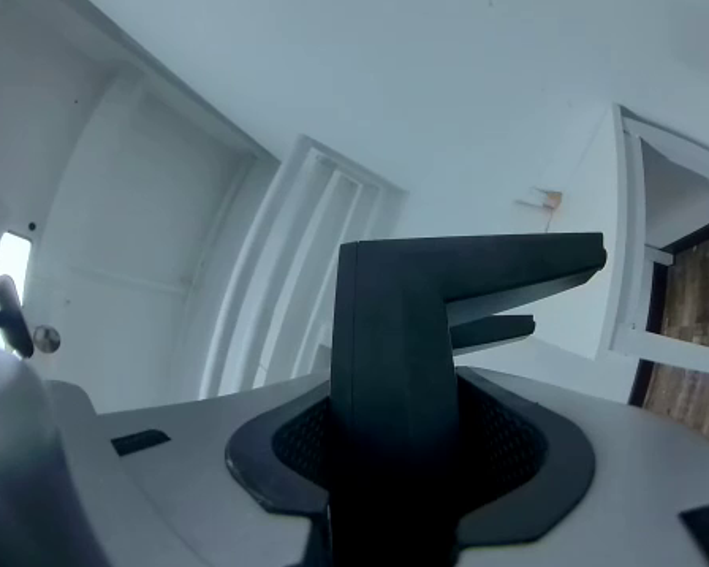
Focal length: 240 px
Prompt: How far off is pixel (417, 29) from whoever took this picture?
Options: 128.5 cm | 67.8 cm | 18.8 cm | 35.7 cm
Response: 35.7 cm

Prompt: Estimate the true distance between pixel (608, 327) and pixel (197, 292).
Options: 173.8 cm | 245.3 cm
Response: 245.3 cm

Prompt: Between pixel (277, 252) and pixel (293, 190), how far is it?
Options: 35.0 cm | 16.9 cm
Response: 35.0 cm

Prompt: distance between pixel (597, 334) and pixel (417, 29)?
Options: 77.4 cm | 53.7 cm | 160.4 cm | 111.4 cm
Response: 77.4 cm

Prompt: Tell me the distance from the camera to pixel (466, 203).
Options: 51.8 cm | 113.3 cm
Response: 113.3 cm

Prompt: Is pixel (597, 334) nearer the camera than pixel (293, 190) is?
Options: No | Yes
Response: Yes

Prompt: Tell me the distance from the viewpoint to pixel (197, 292).
Options: 120.2 cm | 196.7 cm
Response: 196.7 cm

Prompt: Given pixel (277, 252) and pixel (608, 327), return the one closer to the camera.
Options: pixel (277, 252) | pixel (608, 327)
Response: pixel (608, 327)

